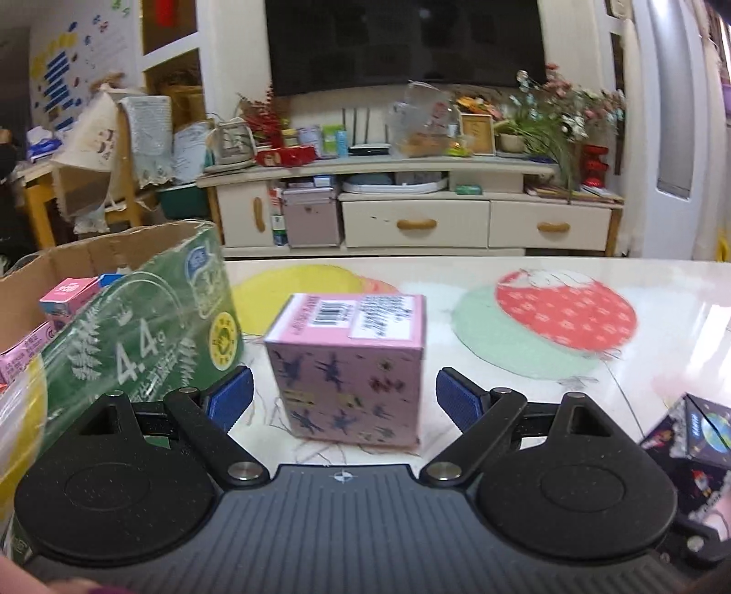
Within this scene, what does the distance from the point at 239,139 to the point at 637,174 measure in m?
1.63

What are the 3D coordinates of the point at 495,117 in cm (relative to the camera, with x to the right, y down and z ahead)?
(59.3, -76.0, 125.8)

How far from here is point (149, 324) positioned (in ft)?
0.46

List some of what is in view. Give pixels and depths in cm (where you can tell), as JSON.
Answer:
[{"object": "green cardboard carton", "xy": [137, 338], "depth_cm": 13.1}, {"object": "pink box", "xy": [350, 366]}]

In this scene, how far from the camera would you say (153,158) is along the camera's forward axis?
1217 millimetres

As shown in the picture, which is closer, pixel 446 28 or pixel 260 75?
pixel 446 28

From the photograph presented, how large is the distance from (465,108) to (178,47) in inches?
53.84

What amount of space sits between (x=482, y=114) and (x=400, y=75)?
0.37m

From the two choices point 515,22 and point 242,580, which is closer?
point 242,580

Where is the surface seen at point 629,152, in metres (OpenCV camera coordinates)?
(1.097, -0.587, 0.995)

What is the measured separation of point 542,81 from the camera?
1158 mm

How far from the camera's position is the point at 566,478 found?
0.05 metres

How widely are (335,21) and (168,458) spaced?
1606 millimetres

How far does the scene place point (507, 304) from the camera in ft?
0.95

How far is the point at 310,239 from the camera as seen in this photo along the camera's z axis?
52.63 inches

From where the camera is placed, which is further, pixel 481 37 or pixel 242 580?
pixel 481 37

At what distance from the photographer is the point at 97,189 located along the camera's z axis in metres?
1.14

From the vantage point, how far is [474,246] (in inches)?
50.43
